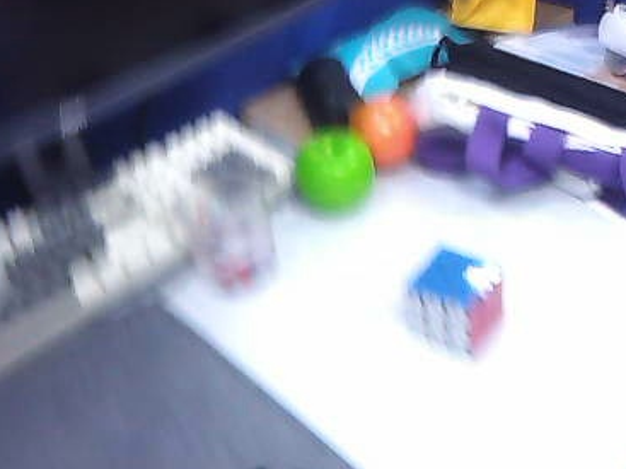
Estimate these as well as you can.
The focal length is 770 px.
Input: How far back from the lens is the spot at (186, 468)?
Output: Approximately 53.7 centimeters
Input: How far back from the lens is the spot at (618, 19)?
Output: Approximately 78.1 centimeters
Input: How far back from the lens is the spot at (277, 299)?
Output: Approximately 68.8 centimeters
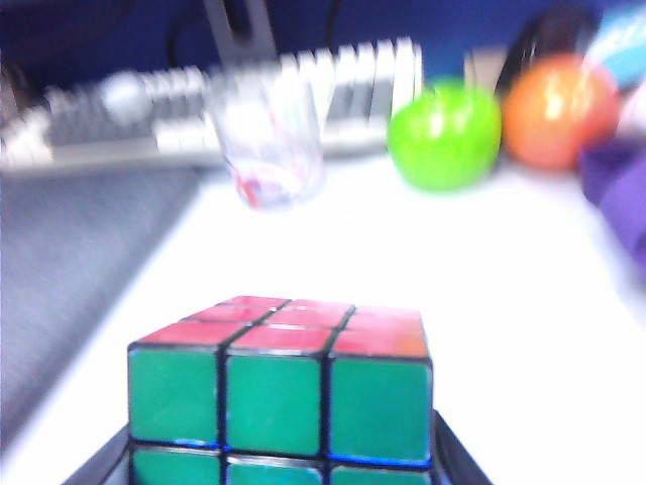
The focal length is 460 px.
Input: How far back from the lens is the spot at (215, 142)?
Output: Approximately 41.5 centimeters
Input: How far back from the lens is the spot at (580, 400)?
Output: Approximately 19.9 centimeters
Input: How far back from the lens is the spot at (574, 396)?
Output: Approximately 20.1 centimeters
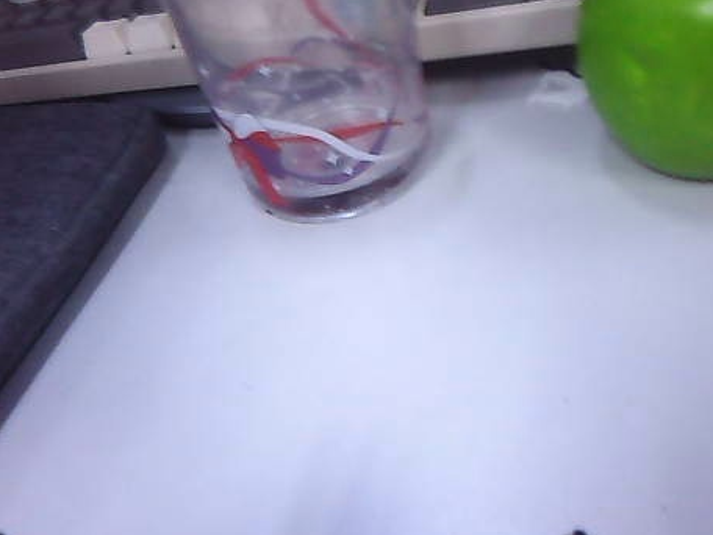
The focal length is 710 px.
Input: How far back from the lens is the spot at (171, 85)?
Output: Approximately 32.0 centimeters
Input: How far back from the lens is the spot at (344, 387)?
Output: Approximately 19.8 centimeters
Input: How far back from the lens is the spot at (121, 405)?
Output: Approximately 21.2 centimeters
